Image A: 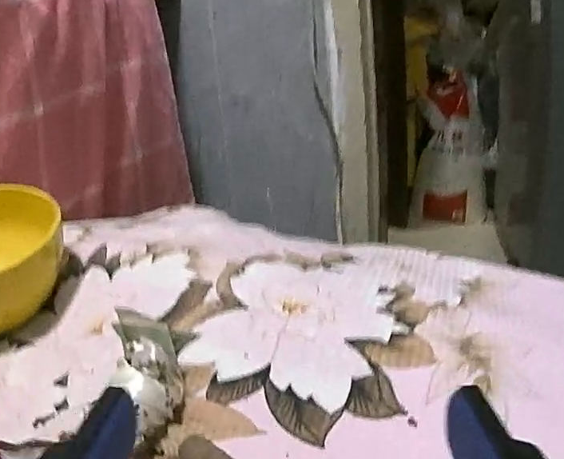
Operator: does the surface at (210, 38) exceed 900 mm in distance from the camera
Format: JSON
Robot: {"value": false}
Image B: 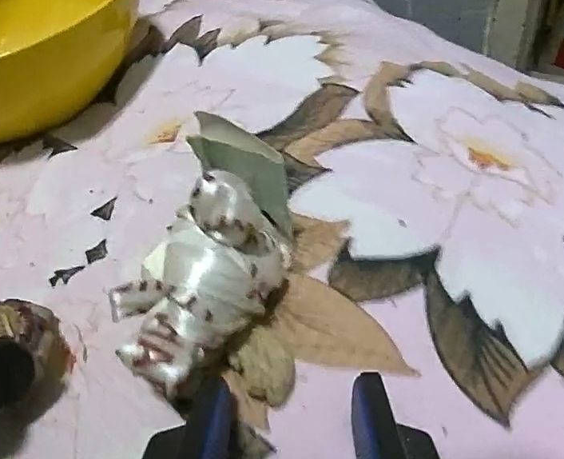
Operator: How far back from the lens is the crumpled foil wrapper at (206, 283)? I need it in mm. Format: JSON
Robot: {"value_mm": 118}
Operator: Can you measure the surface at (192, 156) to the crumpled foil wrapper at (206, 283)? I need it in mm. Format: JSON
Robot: {"value_mm": 78}
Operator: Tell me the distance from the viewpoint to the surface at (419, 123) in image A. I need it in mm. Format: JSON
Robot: {"value_mm": 1516}
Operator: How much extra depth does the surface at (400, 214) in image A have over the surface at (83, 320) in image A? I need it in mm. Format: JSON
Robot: {"value_mm": 1296}
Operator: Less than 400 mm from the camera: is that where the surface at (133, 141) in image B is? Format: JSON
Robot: {"value": true}
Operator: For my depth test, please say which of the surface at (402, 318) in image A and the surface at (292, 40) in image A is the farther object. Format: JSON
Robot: {"value": "surface at (292, 40) in image A"}
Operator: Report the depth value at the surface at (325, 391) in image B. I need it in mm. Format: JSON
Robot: {"value_mm": 121}
